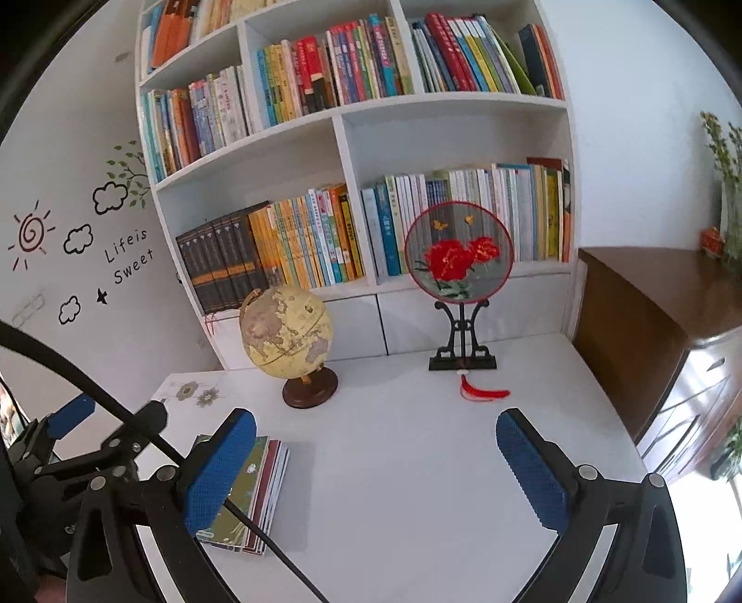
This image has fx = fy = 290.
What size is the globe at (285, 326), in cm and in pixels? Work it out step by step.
True size ≈ 17.8 cm
Endpoints: (276, 377), (293, 287)
Size in pixels = sqrt((293 - 276)^2 + (377 - 287)^2) = 92 px
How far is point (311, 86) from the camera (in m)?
0.437
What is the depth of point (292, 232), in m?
0.615
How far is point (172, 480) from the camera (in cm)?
6.3
